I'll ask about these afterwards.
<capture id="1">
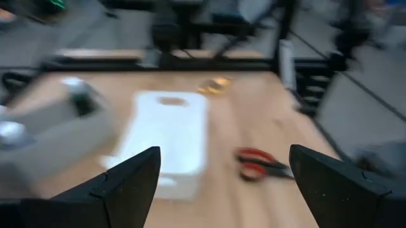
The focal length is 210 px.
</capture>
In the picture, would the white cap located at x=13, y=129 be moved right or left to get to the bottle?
Right
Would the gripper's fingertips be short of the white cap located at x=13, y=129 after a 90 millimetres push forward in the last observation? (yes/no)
Yes
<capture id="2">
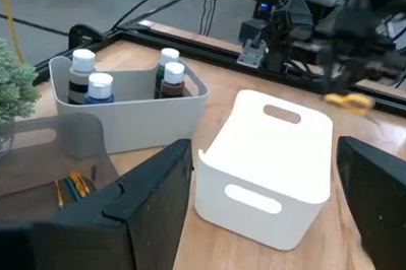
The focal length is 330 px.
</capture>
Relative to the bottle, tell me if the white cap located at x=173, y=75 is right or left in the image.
Right
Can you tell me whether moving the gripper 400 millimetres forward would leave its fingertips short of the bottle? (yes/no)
No
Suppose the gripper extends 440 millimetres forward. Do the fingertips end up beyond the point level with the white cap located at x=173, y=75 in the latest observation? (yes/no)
Yes
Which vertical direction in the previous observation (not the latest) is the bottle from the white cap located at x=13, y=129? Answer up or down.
Up
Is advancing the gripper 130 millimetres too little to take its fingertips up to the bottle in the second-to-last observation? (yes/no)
Yes
